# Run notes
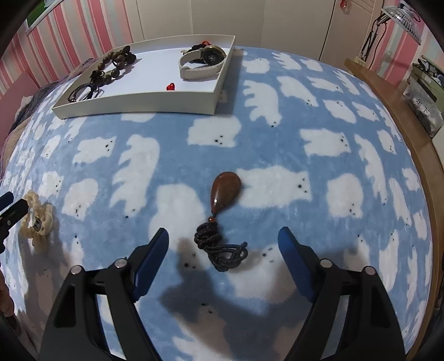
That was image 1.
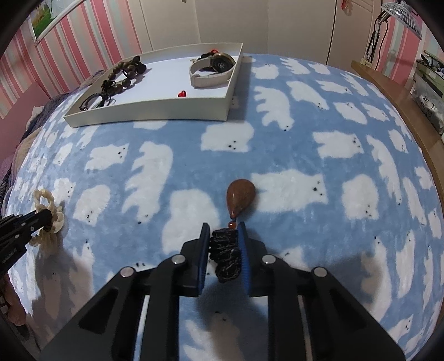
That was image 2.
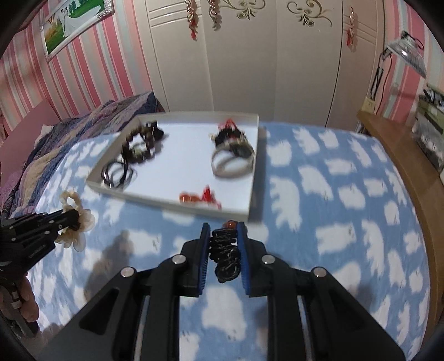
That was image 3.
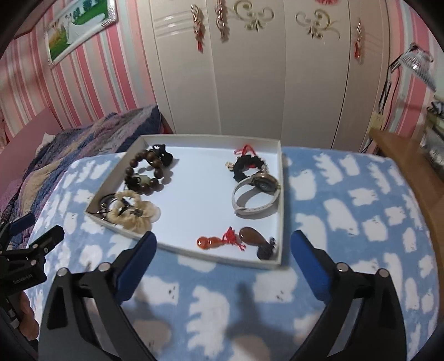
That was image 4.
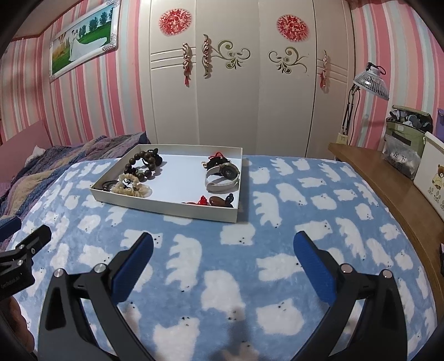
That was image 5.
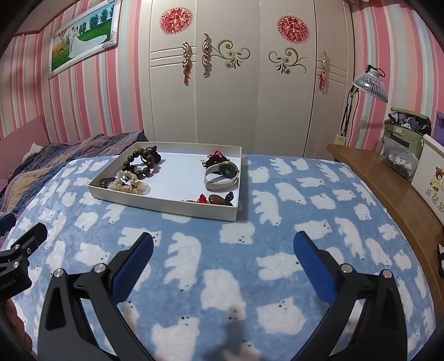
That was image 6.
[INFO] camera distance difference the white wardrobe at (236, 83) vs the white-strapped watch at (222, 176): 57 cm
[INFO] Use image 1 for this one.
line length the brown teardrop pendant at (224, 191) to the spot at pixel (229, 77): 20 cm
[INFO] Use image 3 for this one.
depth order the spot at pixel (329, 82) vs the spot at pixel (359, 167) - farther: The spot at pixel (329, 82)
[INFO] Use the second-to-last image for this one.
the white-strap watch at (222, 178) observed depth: 41 cm
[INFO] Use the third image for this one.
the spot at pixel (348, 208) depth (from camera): 23 cm
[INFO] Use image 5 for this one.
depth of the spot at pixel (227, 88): 99 cm
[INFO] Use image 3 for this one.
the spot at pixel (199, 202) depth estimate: 27 cm
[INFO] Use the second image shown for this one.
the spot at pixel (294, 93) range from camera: 22 cm
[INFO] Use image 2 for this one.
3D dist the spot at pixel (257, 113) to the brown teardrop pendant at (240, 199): 13 cm
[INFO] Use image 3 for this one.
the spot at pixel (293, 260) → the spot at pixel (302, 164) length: 18 cm
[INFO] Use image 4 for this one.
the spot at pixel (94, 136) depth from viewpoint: 105 cm
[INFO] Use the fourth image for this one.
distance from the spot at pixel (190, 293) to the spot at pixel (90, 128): 173 cm
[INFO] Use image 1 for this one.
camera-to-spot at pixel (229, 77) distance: 24 cm
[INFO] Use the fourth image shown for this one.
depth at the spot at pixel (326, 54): 63 cm
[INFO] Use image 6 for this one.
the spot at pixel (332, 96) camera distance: 96 cm
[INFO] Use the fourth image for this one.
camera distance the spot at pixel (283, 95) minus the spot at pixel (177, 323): 73 cm
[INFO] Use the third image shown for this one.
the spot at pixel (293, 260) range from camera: 20 cm
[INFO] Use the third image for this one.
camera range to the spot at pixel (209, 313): 17 cm
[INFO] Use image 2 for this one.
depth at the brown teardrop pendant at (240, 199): 14 cm
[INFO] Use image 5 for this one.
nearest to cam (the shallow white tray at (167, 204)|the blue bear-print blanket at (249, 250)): The blue bear-print blanket
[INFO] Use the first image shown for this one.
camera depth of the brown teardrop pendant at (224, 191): 15 cm
